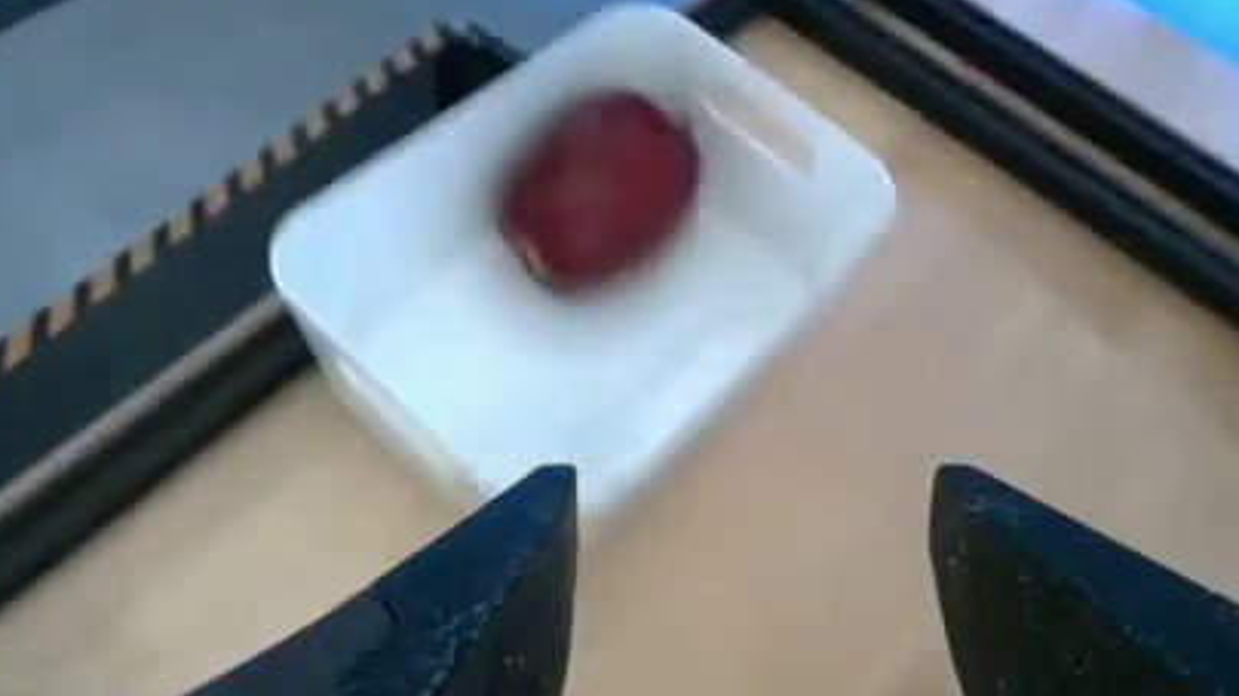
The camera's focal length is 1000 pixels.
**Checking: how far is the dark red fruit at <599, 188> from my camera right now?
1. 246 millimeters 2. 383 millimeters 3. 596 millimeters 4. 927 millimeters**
2.

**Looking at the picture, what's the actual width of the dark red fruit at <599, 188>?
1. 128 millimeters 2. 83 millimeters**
2.

